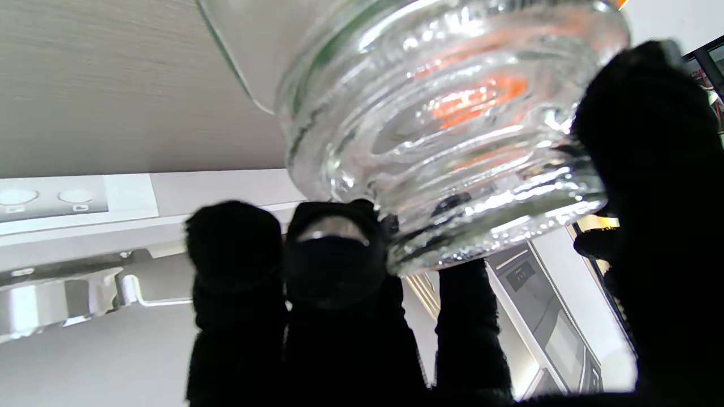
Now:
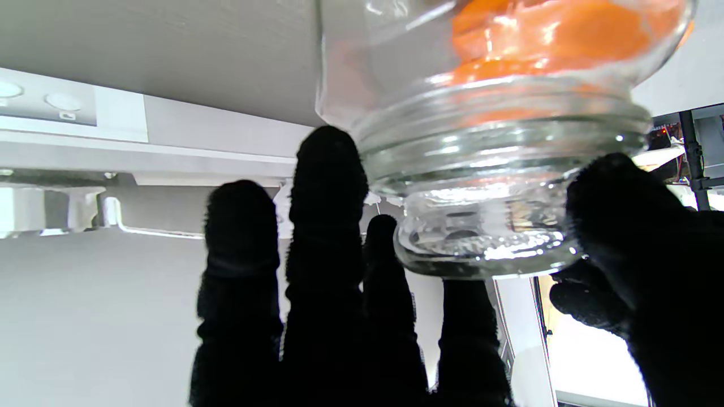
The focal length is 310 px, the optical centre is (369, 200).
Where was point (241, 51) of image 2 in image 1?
[221, 105]
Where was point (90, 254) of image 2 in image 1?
[113, 335]
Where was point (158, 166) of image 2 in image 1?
[171, 236]
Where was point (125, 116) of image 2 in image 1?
[134, 196]
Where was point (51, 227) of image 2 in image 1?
[74, 316]
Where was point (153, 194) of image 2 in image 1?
[170, 264]
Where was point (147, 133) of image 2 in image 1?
[157, 208]
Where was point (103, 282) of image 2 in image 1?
[130, 362]
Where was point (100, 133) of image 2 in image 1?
[113, 217]
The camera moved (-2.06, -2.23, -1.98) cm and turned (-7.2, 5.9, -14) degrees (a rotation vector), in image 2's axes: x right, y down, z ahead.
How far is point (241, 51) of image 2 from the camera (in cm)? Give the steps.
In image 1: (221, 105)
Lens distortion: small
With the camera's turn undone = (221, 105) rotated by (7.2, -5.9, 14) degrees = (206, 12)
Shift in y = 12 - 51 = -39 px
Pixels from centre = 12 - 200 = -188 px
Depth = (focal length · move down - pixels from centre · move ahead) / shift = (310 · (-2.23) - (-188) · (-1.98)) / (-39) = (-691.3 - 372.24) / (-39) = -1063.54 / (-39) = 27.3 cm
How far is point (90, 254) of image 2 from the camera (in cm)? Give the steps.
In image 1: (113, 335)
Lens distortion: small
With the camera's turn undone = (113, 335) rotated by (7.2, -5.9, 14) degrees = (42, 229)
Shift in x = 42 - 90 = -48 px
Pixels from centre = 42 - 369 = -327 px
Depth = (focal length · move right - pixels from centre · move ahead) / shift = (310 · (-2.06) - (-327) · (-1.98)) / (-48) = (-638.6 - 647.46) / (-48) = -1286.06 / (-48) = 26.8 cm
